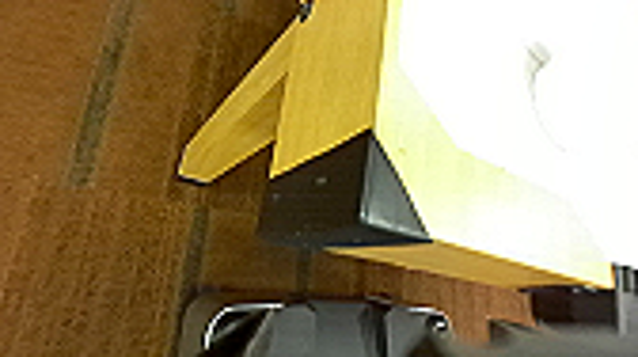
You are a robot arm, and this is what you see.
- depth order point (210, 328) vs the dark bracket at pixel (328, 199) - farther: Point (210, 328)
